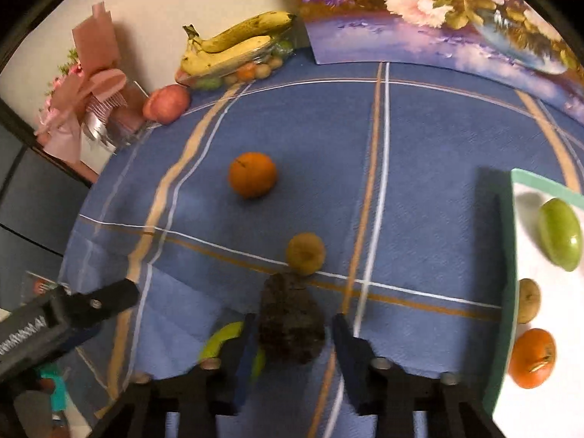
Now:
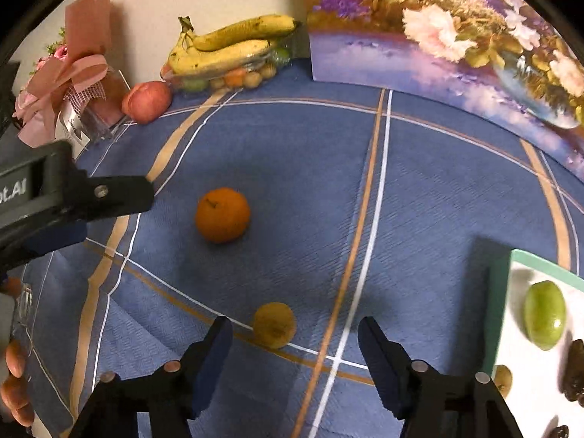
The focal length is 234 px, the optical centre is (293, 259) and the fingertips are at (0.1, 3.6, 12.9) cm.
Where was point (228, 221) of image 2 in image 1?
[257, 175]
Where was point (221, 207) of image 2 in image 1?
[250, 165]
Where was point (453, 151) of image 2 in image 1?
[449, 103]
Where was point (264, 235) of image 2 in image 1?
[290, 186]
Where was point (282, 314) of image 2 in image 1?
[311, 240]
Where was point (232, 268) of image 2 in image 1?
[264, 216]
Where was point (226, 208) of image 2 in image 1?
[255, 165]
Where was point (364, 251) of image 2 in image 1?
[379, 188]
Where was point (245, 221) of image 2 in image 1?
[272, 176]
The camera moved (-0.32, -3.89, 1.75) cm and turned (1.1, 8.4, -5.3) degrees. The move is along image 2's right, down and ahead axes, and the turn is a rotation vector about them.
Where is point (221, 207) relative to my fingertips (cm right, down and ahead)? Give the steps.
Same point in image 1: (250, 165)
Lens distortion: too large to triangulate
Estimated depth: about 14.6 cm
Right of the camera: about -4.7 cm
Down from the camera: about -3.4 cm
Offset = (right, down, depth) - fingertips = (-4.7, -3.4, 14.6) - (0.1, 3.6, 12.9) = (-4.8, -7.0, 1.7) cm
Between the fingers? no
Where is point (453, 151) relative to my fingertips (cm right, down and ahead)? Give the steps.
Same point in image 1: (449, 103)
Lens distortion: too large to triangulate
Estimated depth: about 16.2 cm
Right of the camera: about 14.8 cm
Down from the camera: about -9.9 cm
Offset = (right, down, depth) - fingertips = (14.8, -9.9, 16.2) - (0.1, 3.6, 12.9) = (14.7, -13.5, 3.3) cm
Between the fingers? no
